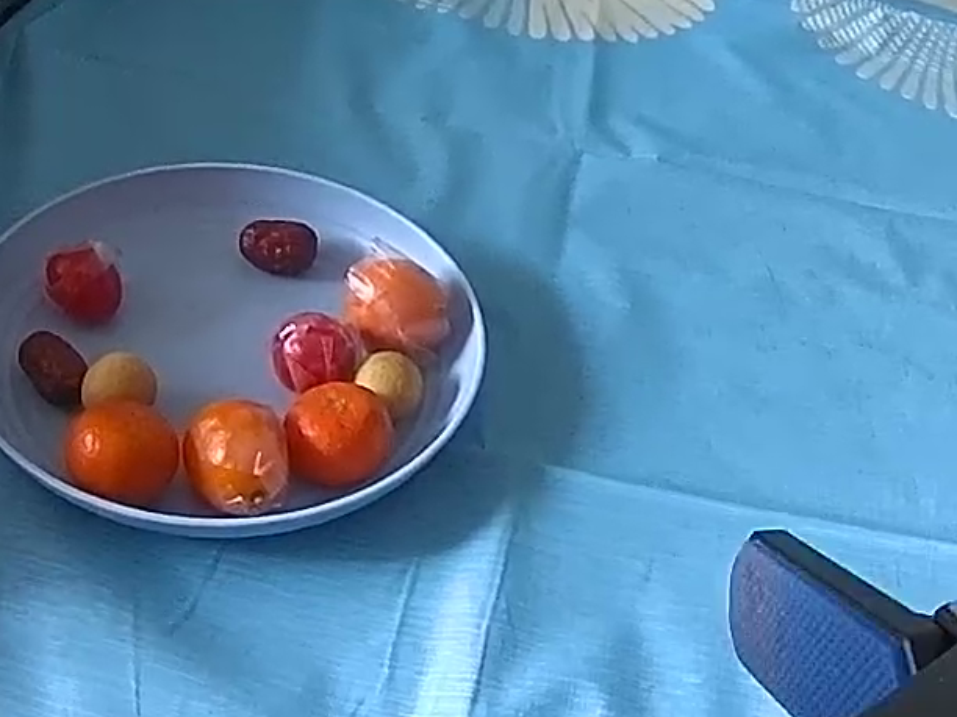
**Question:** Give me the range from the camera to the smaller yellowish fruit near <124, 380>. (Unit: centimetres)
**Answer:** 40.5

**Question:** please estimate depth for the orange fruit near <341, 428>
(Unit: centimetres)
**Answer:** 39.1

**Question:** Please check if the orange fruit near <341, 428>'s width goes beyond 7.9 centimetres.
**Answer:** no

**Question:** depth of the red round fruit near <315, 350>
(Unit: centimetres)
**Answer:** 42.1

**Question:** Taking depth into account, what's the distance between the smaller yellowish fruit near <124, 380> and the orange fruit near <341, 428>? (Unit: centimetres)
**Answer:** 7.9

